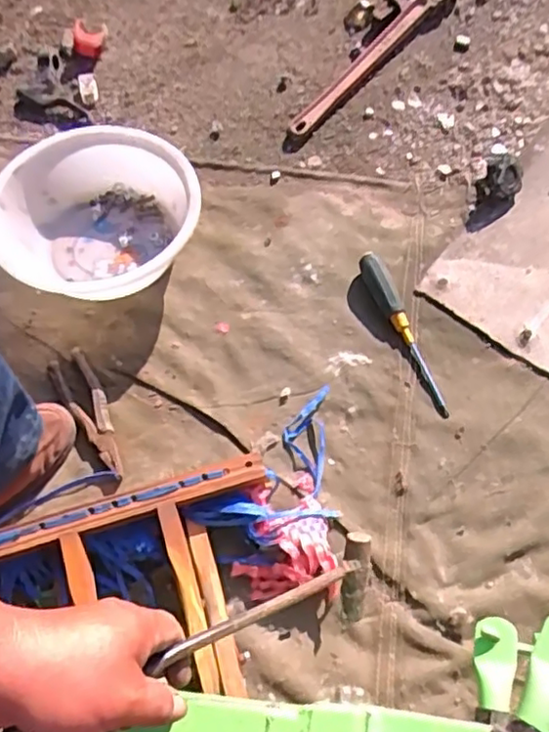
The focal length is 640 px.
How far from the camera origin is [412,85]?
0.950 m

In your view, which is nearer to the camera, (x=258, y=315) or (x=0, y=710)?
(x=0, y=710)

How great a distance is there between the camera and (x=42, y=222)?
92.6 cm

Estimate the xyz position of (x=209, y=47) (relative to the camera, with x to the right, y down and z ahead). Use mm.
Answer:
(-99, -489, 1037)

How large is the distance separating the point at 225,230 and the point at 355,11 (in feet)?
1.350

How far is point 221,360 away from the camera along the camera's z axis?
80.4 cm

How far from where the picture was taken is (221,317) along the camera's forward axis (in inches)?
32.57

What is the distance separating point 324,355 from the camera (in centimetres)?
79.1

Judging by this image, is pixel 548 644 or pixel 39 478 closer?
pixel 548 644

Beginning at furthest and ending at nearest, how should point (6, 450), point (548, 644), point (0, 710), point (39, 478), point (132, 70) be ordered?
point (132, 70) → point (39, 478) → point (6, 450) → point (548, 644) → point (0, 710)

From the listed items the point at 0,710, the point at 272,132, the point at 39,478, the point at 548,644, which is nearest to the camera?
the point at 0,710

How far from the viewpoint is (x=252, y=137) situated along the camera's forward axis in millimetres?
966

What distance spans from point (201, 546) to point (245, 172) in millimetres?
537

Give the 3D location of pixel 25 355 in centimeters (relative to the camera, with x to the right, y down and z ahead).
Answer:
(-30.9, -1.2, 82.1)

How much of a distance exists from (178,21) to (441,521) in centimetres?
89.4

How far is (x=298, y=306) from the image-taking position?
82.3 cm

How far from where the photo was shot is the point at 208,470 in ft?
2.228

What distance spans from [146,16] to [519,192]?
70.2cm

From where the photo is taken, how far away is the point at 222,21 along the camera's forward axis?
41.48 inches

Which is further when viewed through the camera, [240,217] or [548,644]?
[240,217]

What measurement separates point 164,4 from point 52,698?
1099 millimetres

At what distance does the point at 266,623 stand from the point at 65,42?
96.9 centimetres

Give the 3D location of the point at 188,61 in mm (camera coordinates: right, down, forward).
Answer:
(-132, -468, 1038)
